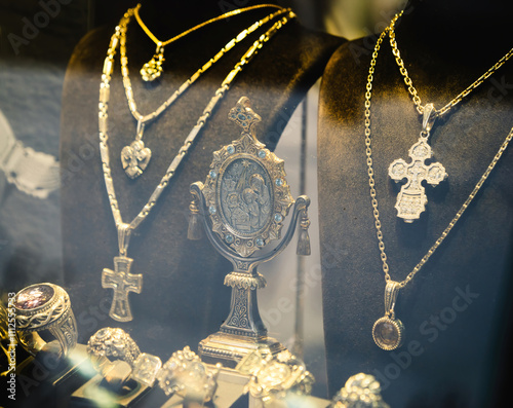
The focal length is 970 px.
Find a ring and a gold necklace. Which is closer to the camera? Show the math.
Ring: at (275, 375), depth ≈ 35.1 cm
Gold necklace: at (123, 230), depth ≈ 42.7 cm
Depths: 35.1 < 42.7
Closer to the camera: ring
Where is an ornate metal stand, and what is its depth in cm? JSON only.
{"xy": [244, 231], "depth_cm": 38.8}
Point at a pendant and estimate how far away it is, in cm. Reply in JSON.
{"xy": [417, 174], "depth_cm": 37.1}
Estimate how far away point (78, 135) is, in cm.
44.5
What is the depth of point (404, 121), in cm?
38.1
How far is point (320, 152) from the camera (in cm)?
39.8
